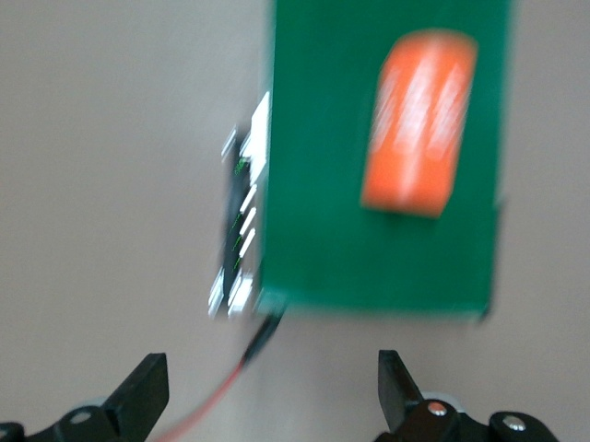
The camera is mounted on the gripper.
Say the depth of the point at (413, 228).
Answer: 8.8 inches
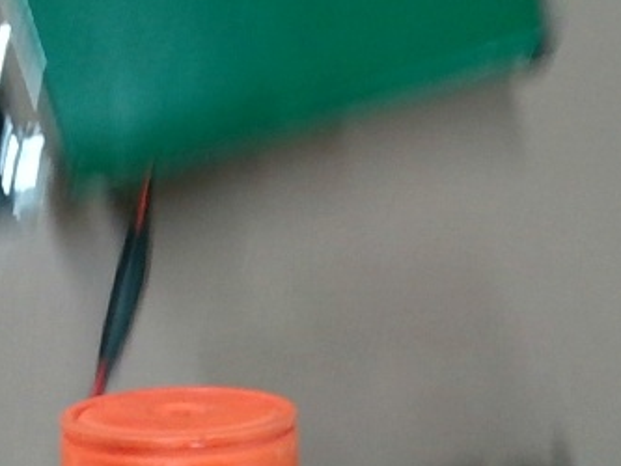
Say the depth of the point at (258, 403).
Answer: 5.6 inches
